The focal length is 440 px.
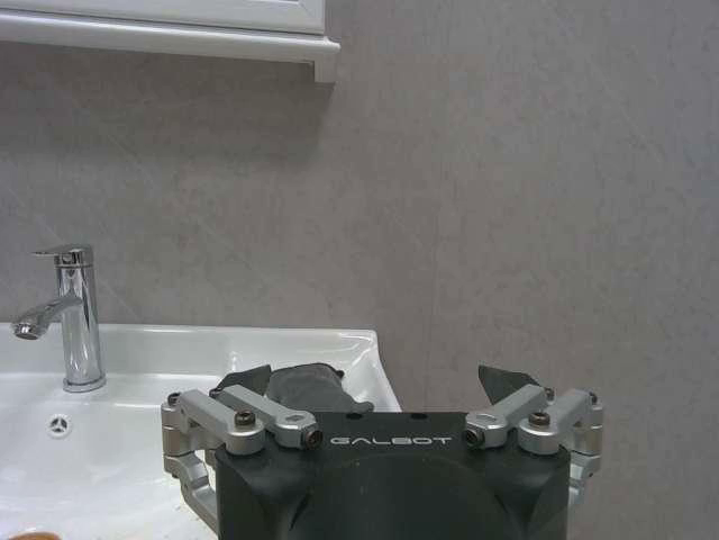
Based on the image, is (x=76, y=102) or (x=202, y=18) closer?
(x=202, y=18)

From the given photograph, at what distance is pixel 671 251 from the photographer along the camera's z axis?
0.715m

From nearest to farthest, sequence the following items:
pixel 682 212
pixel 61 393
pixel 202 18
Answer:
pixel 202 18
pixel 61 393
pixel 682 212

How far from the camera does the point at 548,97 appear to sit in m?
0.666

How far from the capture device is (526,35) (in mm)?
651

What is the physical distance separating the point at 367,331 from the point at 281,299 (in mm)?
142

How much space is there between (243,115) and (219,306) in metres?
0.284

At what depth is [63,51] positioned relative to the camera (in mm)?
602

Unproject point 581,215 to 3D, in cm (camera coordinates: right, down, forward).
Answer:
(36.3, -9.2, 69.5)

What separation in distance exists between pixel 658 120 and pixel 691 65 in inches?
3.71

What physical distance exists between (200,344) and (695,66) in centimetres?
87.0

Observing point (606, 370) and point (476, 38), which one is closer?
point (476, 38)

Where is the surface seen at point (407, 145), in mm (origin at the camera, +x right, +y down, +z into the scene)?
(80, -191, 659)

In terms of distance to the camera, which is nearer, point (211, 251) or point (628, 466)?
point (211, 251)

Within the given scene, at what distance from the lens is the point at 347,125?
648 mm

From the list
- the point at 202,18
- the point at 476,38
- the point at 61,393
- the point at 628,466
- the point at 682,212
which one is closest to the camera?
the point at 202,18

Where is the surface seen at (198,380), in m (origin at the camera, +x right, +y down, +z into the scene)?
(-0.224, 0.155, 0.632)

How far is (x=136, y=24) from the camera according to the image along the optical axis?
1.658 ft

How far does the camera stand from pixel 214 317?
0.668m

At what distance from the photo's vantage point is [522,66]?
657 mm

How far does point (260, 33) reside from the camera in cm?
52.0

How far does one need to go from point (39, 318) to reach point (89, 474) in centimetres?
20.7

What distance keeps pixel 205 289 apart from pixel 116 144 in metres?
0.241
